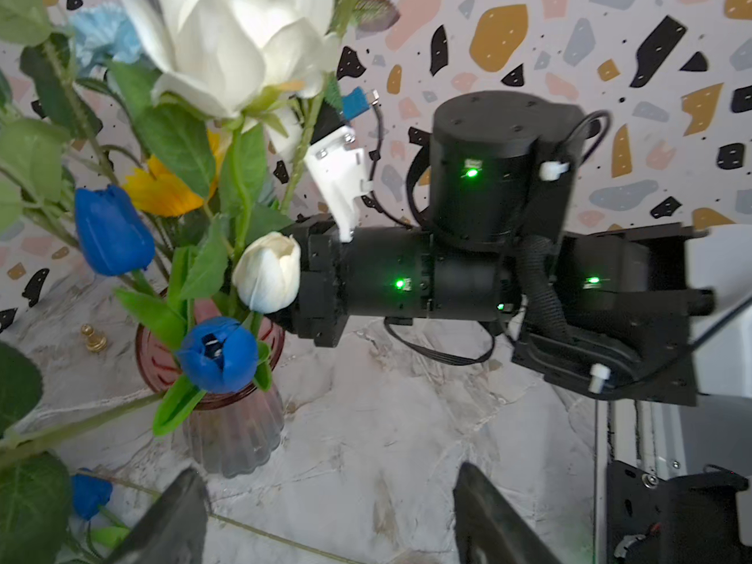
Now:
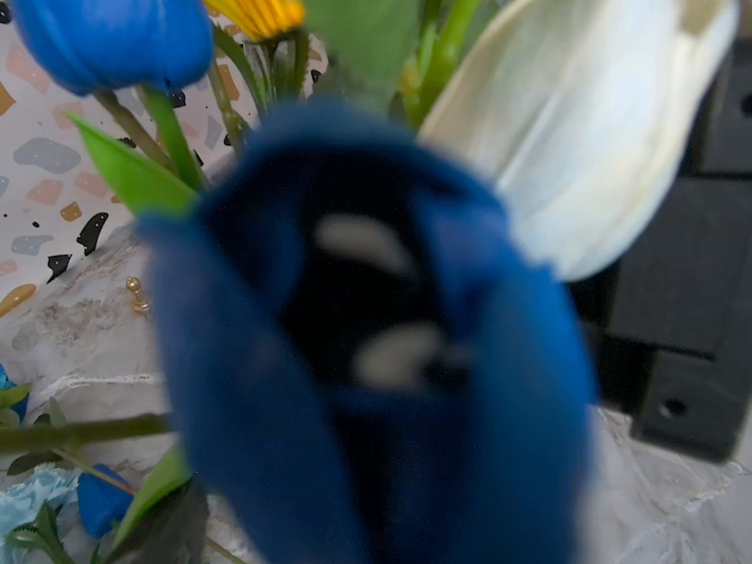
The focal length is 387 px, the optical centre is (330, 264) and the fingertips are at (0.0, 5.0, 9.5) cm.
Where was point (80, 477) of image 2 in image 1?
[73, 479]
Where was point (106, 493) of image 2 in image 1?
[92, 485]
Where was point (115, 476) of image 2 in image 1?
[96, 474]
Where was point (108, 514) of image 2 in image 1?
[96, 499]
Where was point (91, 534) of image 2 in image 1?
[83, 518]
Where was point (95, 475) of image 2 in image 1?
[82, 474]
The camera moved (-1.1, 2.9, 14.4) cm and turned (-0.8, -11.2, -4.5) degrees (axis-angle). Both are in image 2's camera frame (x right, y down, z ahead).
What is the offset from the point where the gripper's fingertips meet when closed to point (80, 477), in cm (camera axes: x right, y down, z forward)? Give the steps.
Match in image 1: (73, 479)
Lens distortion: small
Corrected for the turn = (73, 479) rotated by (0.8, 11.2, 4.5) degrees = (158, 435)
Parallax in x = 158 − 80 = 78 px
Pixels from centre = 158 − 330 = -172 px
Depth = (focal length × move right − pixels from centre × move ahead) ÷ parallax = (387 × (-1.1) − (-172) × 14.4) ÷ 78 = (-425.7 − (-2476.8)) ÷ 78 = 2051.1 ÷ 78 = 26.3 cm
Right of the camera ≈ -17.1 cm
Down from the camera ≈ 13.6 cm
From the fingertips = (right, down, depth) − fingertips = (-17.1, 13.6, 26.3) − (0.0, 5.0, 9.5) = (-17.1, 8.6, 16.8) cm
Between the fingers? no
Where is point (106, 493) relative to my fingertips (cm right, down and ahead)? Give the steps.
Match in image 1: (92, 485)
Lens distortion: small
Corrected for the turn = (92, 485) rotated by (0.8, 11.2, 4.5) degrees = (173, 443)
Parallax in x = 173 − 106 = 67 px
Pixels from centre = 173 − 330 = -157 px
Depth = (focal length × move right − pixels from centre × move ahead) ÷ parallax = (387 × (-1.1) − (-157) × 14.4) ÷ 67 = (-425.7 − (-2260.8)) ÷ 67 = 1835.1 ÷ 67 = 27.4 cm
Right of the camera ≈ -16.0 cm
Down from the camera ≈ 15.3 cm
From the fingertips = (right, down, depth) − fingertips = (-16.0, 15.3, 27.4) − (0.0, 5.0, 9.5) = (-16.0, 10.3, 17.9) cm
Between the fingers? no
